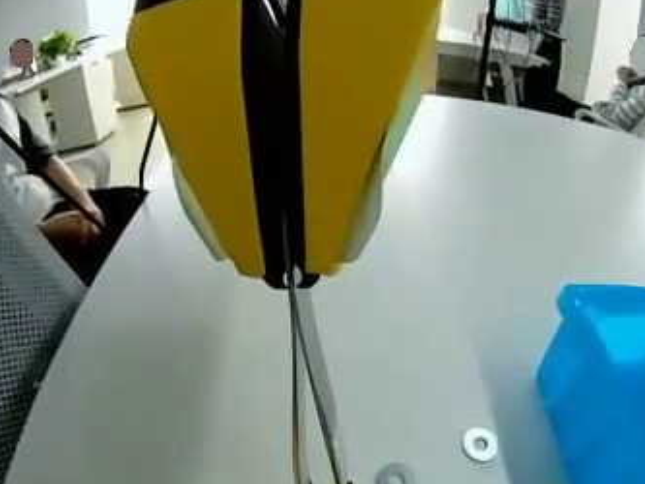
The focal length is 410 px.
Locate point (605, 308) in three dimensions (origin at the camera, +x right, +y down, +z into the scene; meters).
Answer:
(0.129, 0.024, 0.153)

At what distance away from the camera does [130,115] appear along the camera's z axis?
347.5 centimetres

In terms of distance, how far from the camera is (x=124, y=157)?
2.486 m

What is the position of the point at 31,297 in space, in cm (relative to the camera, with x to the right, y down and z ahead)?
(-17.6, 2.4, 20.1)

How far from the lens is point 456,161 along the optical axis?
0.399m

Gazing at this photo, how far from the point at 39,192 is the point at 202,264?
67.8cm

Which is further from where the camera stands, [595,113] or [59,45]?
[59,45]

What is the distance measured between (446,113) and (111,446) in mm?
568

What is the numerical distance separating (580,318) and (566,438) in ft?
0.172

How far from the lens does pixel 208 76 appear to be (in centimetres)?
5.4

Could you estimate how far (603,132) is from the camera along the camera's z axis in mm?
599

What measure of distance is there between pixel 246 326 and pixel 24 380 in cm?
13.8

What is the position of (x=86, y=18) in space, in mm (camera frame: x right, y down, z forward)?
(-2508, -2601, 3446)

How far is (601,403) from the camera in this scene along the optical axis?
0.116m

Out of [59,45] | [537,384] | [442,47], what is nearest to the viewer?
[537,384]

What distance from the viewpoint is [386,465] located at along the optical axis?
140 mm

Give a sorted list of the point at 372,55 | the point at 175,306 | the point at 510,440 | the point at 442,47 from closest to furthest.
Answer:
the point at 372,55, the point at 510,440, the point at 175,306, the point at 442,47

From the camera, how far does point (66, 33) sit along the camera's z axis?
2.685 meters

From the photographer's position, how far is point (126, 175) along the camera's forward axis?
7.261 feet

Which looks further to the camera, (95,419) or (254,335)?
(254,335)

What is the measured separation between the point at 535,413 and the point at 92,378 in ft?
0.712

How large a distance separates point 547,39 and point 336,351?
2465 millimetres

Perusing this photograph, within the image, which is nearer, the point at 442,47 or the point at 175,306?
the point at 175,306
